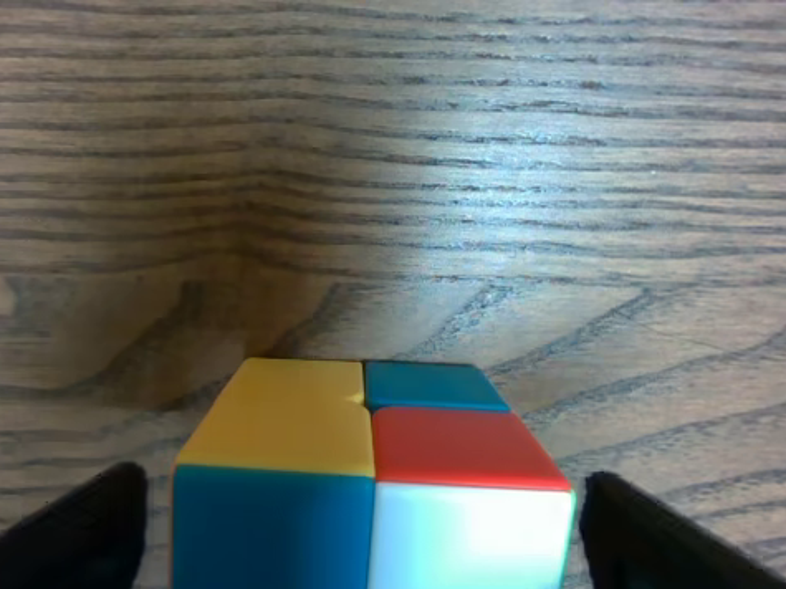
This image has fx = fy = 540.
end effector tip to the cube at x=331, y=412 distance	0.8 in
